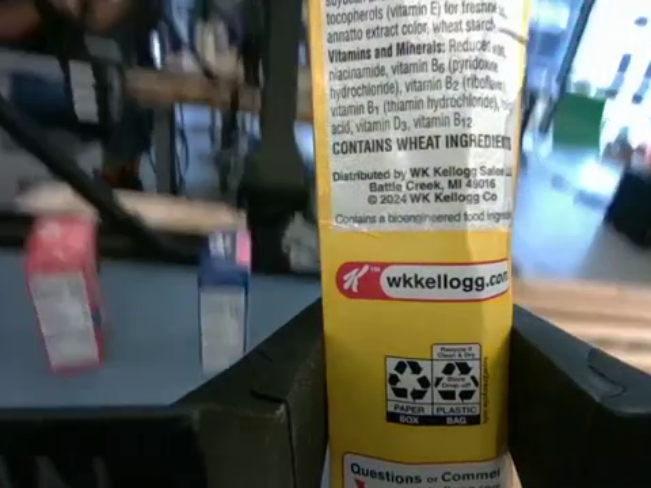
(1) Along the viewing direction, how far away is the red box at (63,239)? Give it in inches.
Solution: 14.3 in
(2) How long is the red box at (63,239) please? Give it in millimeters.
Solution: 137 mm
